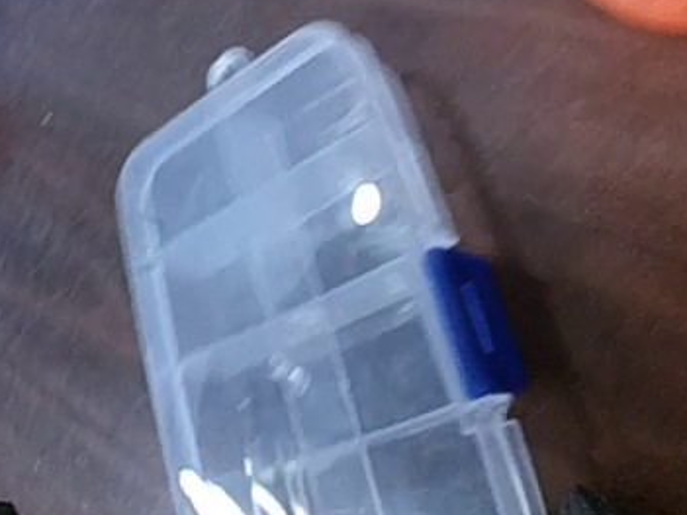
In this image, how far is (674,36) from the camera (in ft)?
0.34

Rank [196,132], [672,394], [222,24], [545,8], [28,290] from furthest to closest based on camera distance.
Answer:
[28,290]
[222,24]
[196,132]
[545,8]
[672,394]

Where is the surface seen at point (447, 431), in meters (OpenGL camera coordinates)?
(0.017, -0.028, -0.105)

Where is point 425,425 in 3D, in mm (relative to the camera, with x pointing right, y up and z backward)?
(14, -28, -107)

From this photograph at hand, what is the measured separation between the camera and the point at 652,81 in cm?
10.6

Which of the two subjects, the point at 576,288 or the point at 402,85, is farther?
the point at 402,85

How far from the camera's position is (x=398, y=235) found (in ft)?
0.37

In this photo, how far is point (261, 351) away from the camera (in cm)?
12.6

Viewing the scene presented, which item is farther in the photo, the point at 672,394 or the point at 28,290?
the point at 28,290

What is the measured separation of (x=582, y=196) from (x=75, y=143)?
15.4cm

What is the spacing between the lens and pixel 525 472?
0.335 feet

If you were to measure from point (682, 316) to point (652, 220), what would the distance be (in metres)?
0.02

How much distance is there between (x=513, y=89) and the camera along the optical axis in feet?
0.40

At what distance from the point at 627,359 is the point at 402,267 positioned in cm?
4.1

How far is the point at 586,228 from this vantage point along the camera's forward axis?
4.35 inches

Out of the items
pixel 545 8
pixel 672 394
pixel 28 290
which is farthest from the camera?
pixel 28 290

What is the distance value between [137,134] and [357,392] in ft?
0.35

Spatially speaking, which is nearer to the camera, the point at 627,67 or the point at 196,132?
the point at 627,67

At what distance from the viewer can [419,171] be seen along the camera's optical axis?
0.366 feet

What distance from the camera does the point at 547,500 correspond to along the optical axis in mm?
107

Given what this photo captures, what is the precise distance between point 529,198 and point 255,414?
0.213ft

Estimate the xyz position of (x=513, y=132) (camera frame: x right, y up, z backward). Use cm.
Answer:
(3.2, 2.3, -12.0)

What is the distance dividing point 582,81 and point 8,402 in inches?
7.55
